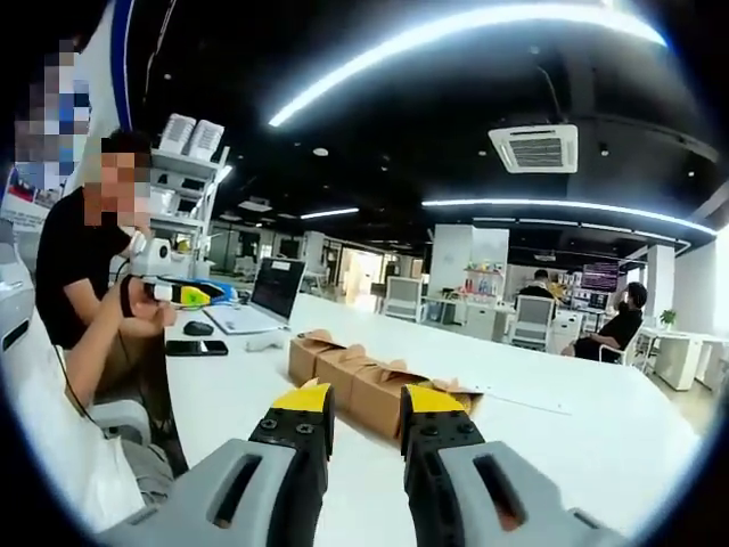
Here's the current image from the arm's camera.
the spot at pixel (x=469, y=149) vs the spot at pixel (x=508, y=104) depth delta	0.99 m
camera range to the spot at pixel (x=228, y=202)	5.09 m
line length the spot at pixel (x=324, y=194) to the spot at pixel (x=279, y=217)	1.41 m
